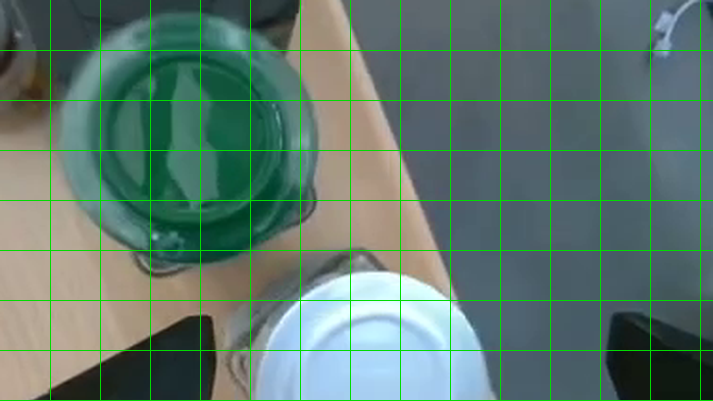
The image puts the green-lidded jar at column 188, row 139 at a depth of 0.107 meters.
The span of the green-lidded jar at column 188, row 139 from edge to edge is 0.044 meters.
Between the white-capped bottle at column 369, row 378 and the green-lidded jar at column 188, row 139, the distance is 0.054 meters.
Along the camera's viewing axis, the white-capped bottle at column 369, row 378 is 0.113 meters out.
